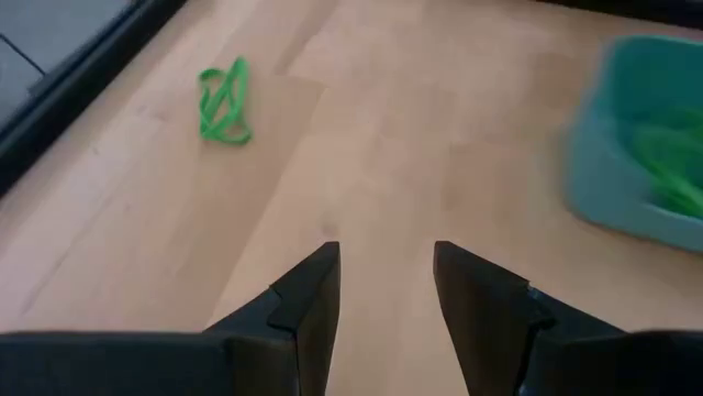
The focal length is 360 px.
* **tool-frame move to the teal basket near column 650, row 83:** 170 millimetres to the right, 50 millimetres up, 131 millimetres forward.
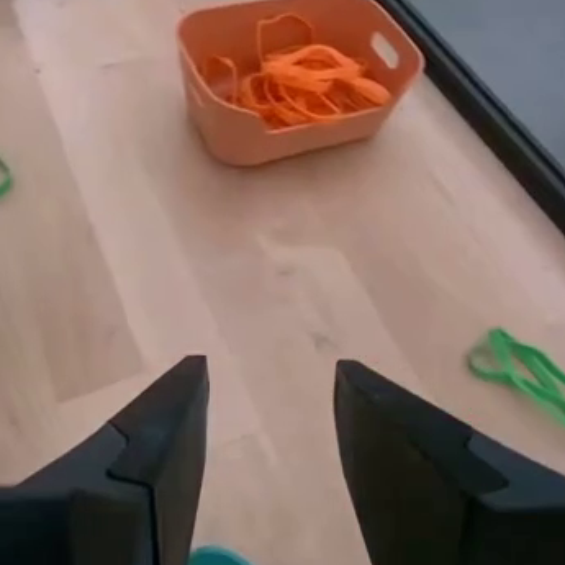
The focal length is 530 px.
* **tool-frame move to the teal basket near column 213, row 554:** 15 millimetres to the left, 102 millimetres down, 49 millimetres forward.
